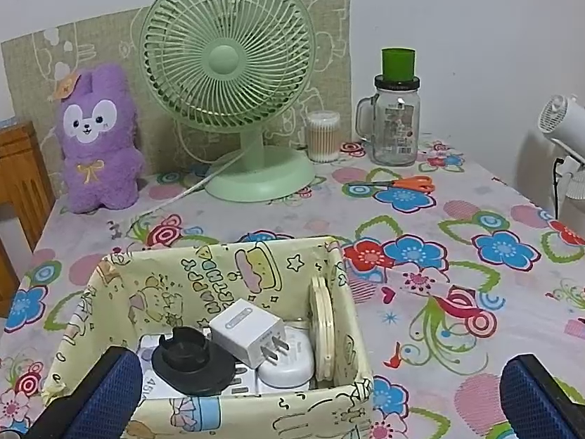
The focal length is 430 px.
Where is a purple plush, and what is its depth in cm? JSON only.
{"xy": [100, 141], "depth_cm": 56.5}
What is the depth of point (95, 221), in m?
0.58
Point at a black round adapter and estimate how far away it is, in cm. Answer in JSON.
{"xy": [189, 359], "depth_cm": 30.1}
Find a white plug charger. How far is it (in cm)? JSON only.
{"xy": [244, 331], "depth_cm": 31.6}
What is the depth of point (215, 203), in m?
0.61
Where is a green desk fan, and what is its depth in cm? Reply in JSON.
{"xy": [230, 88], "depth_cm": 48.6}
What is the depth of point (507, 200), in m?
0.59
